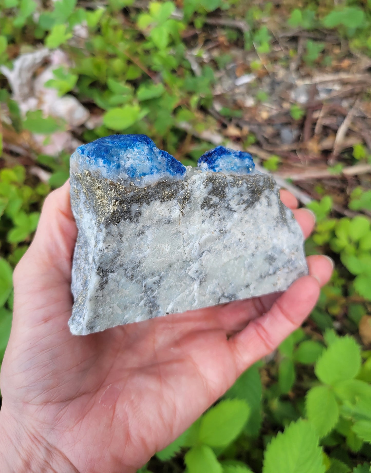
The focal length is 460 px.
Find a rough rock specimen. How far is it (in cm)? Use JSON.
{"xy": [173, 233], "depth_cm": 20.6}
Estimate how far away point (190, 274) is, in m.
0.215
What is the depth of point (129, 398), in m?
0.216
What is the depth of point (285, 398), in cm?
26.3
